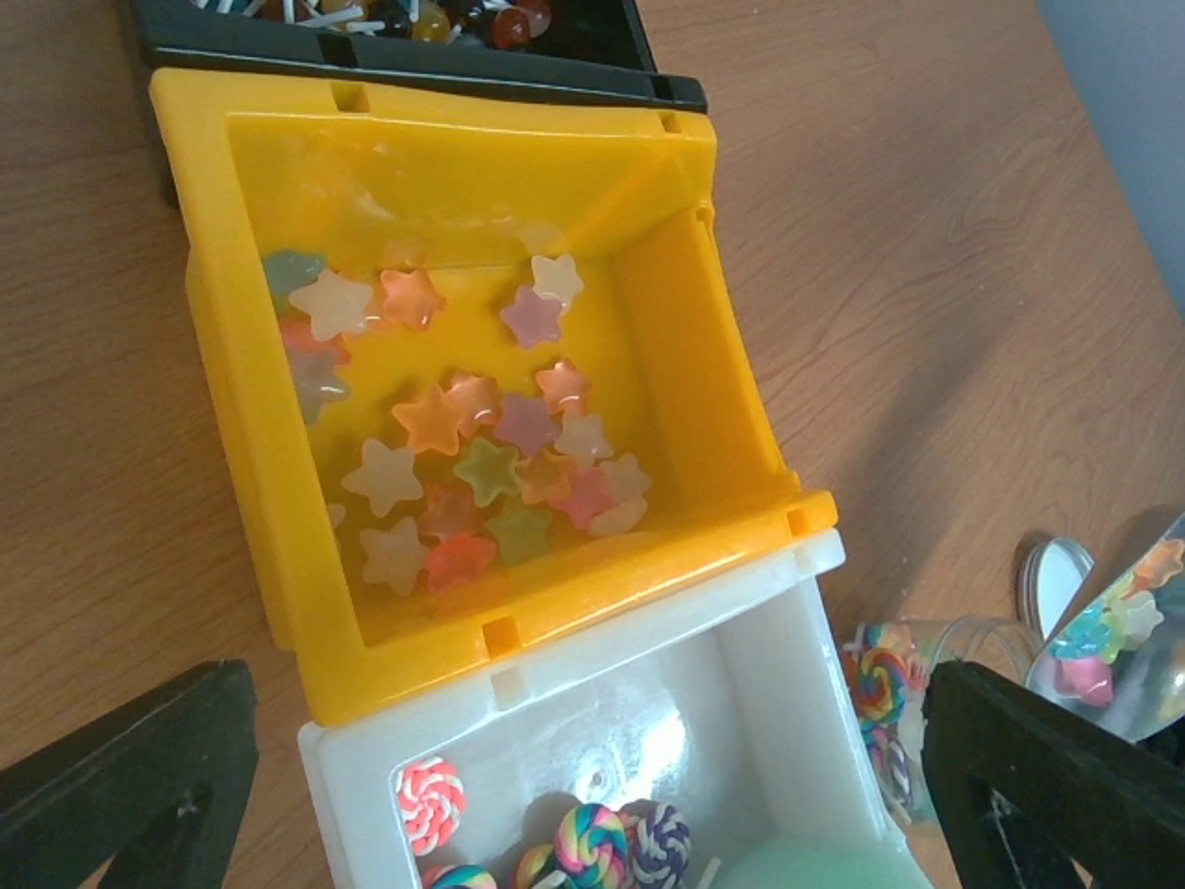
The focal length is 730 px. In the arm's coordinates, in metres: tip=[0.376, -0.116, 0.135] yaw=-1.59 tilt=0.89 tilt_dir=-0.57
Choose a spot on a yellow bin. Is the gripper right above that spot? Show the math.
Yellow bin: pixel (373, 176)
Where the gripper would land: (459, 695)
Gap right in the picture ≈ -0.020 m
Gap up in the picture ≈ 0.114 m
Picture right, in the arm's axes = (cos(yaw), sin(yaw)) = (cos(-1.59), sin(-1.59)) = (-0.019, -1.000)
Picture up, in the arm's axes = (-sin(yaw), cos(yaw)) = (1.000, -0.019)
Move = gap right × picture right + gap up × picture up = -0.020 × (-0.019, -1.000) + 0.114 × (1.000, -0.019) = (0.114, 0.018) m
New position = tip + move = (0.376, -0.116) + (0.114, 0.018) = (0.490, -0.098) m
Distance to move = √(0.114² + 0.018²) = 0.115 m
Lined up (within 0.02 m)? 0.115 ≥ 0.02, so no
